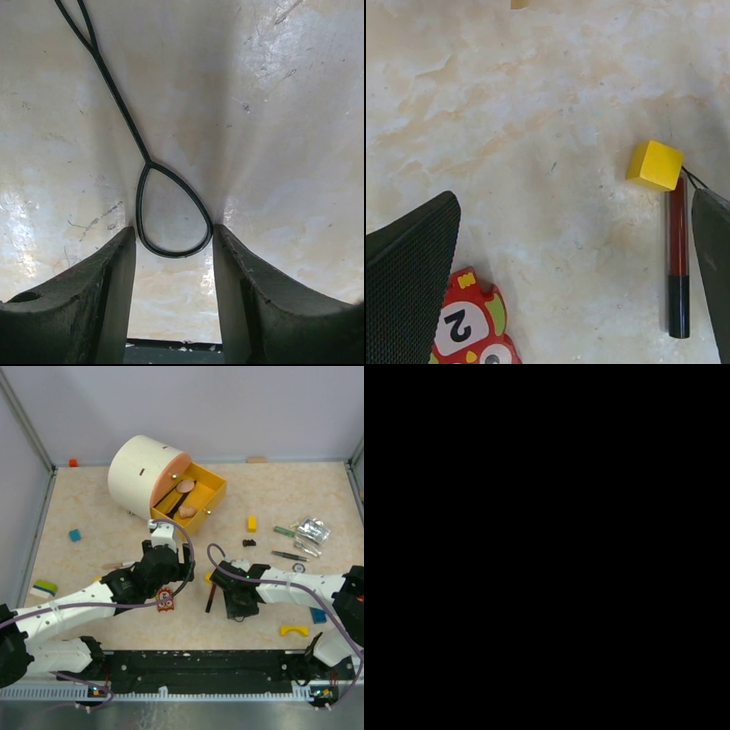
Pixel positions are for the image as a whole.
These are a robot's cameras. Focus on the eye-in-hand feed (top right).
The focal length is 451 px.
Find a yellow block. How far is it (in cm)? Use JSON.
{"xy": [656, 166], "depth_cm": 27.8}
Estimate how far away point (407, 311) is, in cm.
10.3
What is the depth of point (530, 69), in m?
0.296
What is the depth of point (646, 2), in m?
0.322
